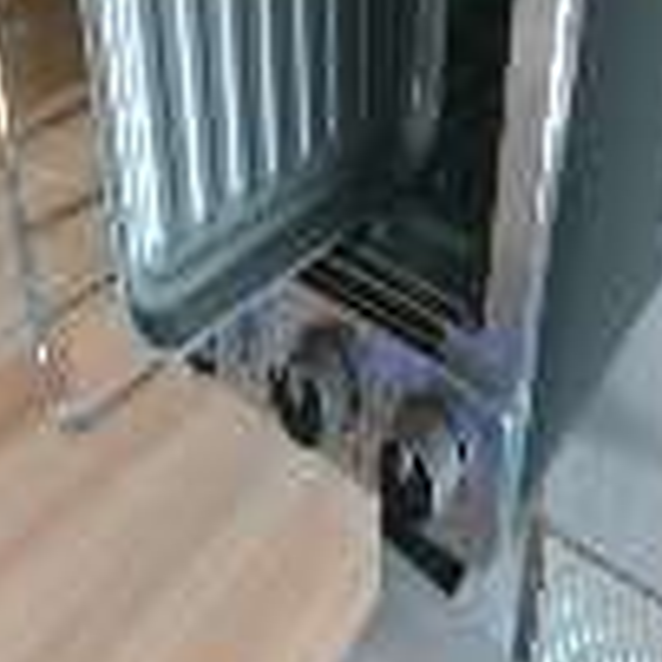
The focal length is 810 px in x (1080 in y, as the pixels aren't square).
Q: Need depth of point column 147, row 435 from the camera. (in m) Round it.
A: About 0.47 m.
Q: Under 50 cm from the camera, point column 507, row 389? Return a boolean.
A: true
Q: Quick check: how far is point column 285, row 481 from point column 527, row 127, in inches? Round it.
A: About 14 in, straight-line.
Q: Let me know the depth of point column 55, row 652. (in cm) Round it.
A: Point column 55, row 652 sits about 44 cm away.
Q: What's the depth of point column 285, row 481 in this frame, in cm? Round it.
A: About 60 cm from the camera.
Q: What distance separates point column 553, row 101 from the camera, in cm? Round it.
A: Roughly 28 cm.
